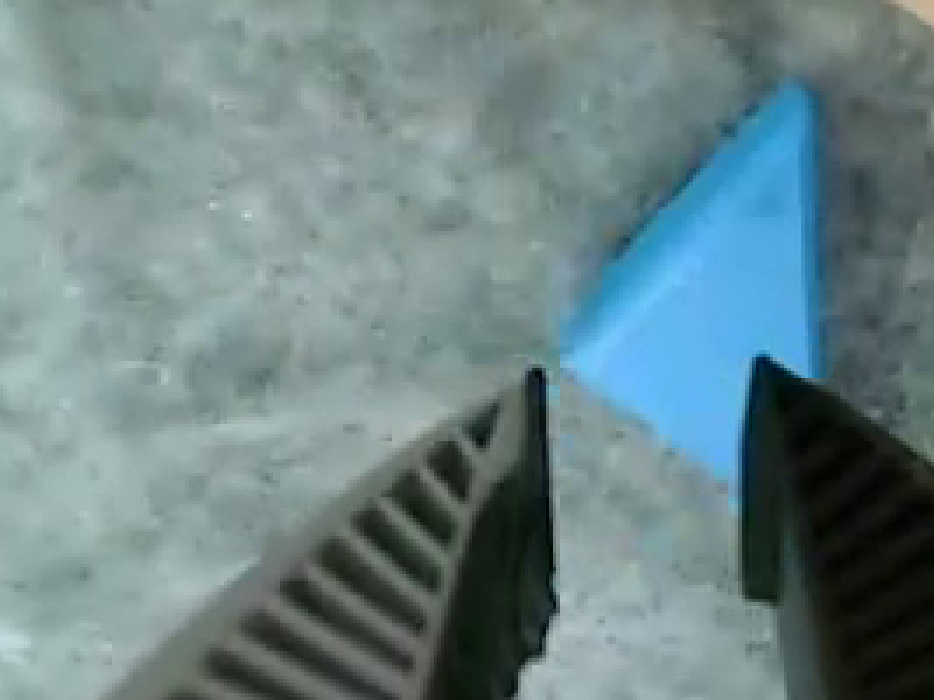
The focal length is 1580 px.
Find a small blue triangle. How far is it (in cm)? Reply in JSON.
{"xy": [715, 288], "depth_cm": 14.2}
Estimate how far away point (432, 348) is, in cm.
15.3
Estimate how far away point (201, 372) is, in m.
0.154
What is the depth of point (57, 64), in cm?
13.8
